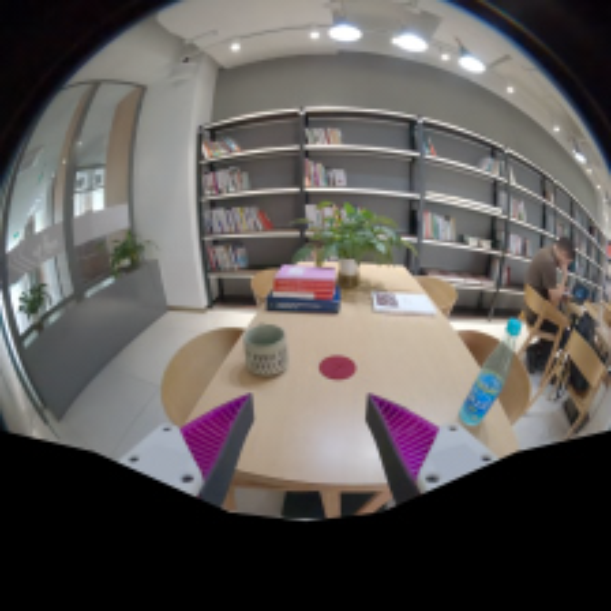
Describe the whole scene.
A light wooden table stands in a bright room, holding a cup, stacked books, a leafy plant and a bottle, with two gripper fingers in front. Tall bookshelves line the grey wall behind it. A person sits on the right, and glass panels with plants are on the left.
How far from the camera would you say the patterned cup at (x=265, y=350) is? Tell me briefly.
About 48.9 centimetres.
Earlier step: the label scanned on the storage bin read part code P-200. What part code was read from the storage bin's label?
P-200
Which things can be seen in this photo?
There is a wooden table with a patterned cup, a stack of books, a plant, a bottle and a red disc, along with chairs, bookshelves and a seated person.
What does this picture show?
It shows a wide-angle view of a library-like room, with two purple-padded gripper fingers reaching over a wooden table.
need distance the paper at (x=402, y=301) to the small red coaster at (x=339, y=366)
Tell me briefly.
Close to 44.7 centimetres.
Estimate the distance that separates the potted plant at (x=355, y=238) and the point at (x=315, y=410). Tell me briefly.
Approximately 62.9 centimetres.
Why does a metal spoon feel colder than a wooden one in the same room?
Metal conducts heat away from your hand faster than wood does.
